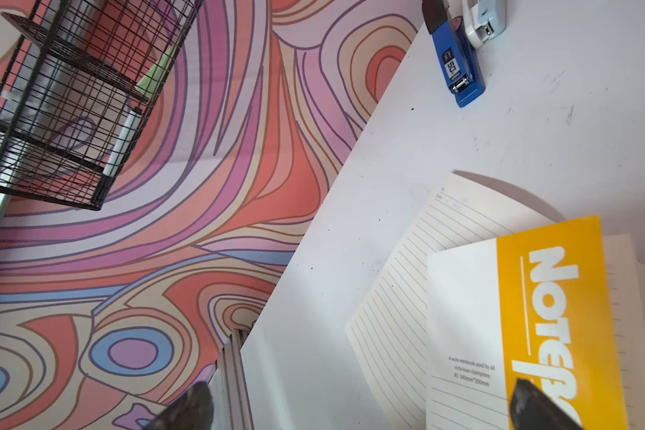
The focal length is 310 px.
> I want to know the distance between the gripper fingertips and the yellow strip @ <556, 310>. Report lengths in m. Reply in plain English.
Right now, the yellow strip @ <556, 310> is 0.152 m from the gripper tips.
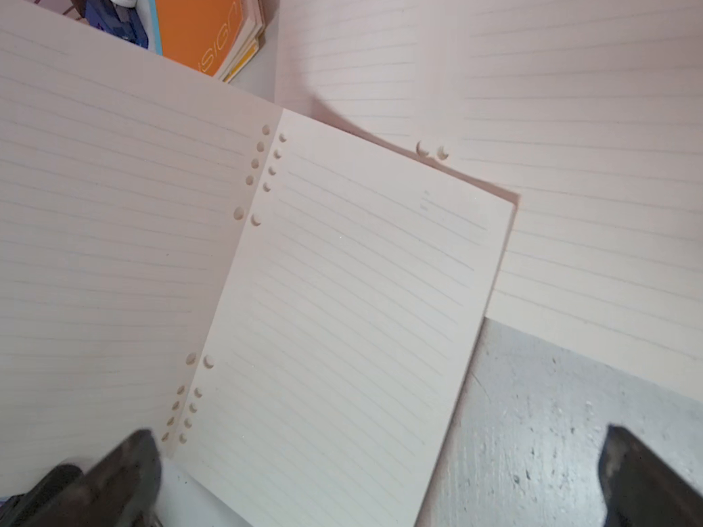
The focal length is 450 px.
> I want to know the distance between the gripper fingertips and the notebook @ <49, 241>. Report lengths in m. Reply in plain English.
Right now, the notebook @ <49, 241> is 0.201 m from the gripper tips.
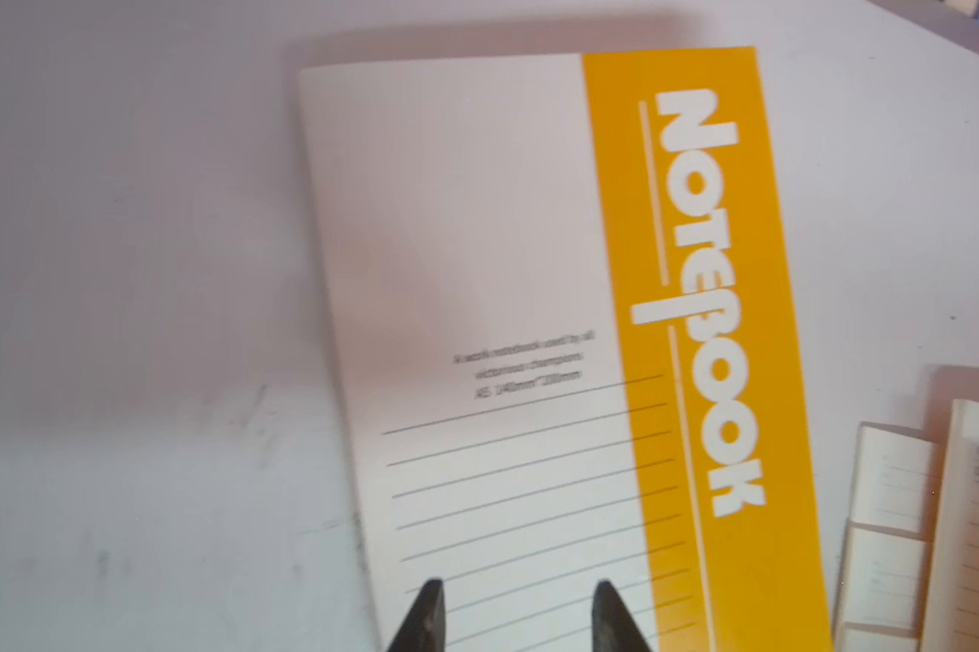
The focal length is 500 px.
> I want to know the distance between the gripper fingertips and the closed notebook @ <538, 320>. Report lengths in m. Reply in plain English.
Right now, the closed notebook @ <538, 320> is 0.080 m from the gripper tips.
